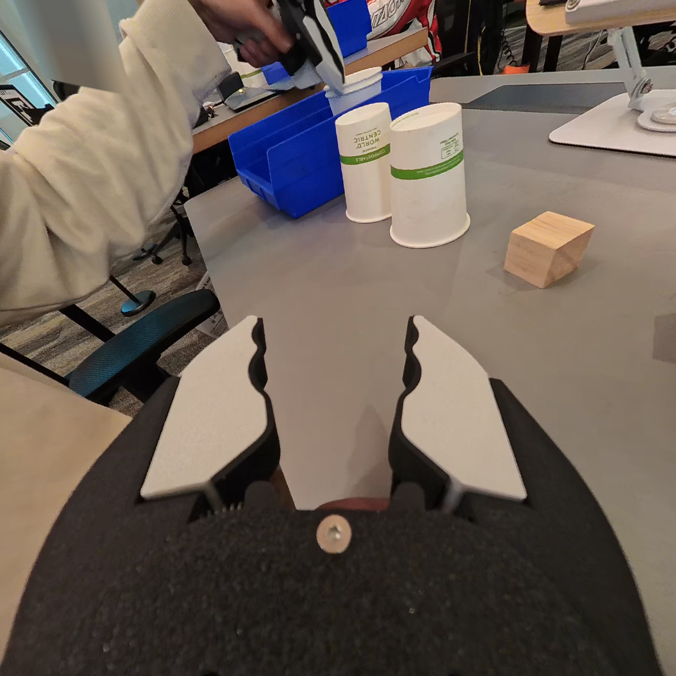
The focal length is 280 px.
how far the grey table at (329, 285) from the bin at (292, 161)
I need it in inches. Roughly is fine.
8 inches

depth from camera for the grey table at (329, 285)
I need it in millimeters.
316 millimeters

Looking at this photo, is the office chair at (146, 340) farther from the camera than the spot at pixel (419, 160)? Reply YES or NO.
YES

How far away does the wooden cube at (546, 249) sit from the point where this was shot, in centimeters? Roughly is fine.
21 centimeters

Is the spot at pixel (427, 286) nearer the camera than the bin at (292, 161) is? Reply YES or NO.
YES

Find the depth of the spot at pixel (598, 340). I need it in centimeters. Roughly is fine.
19 centimeters

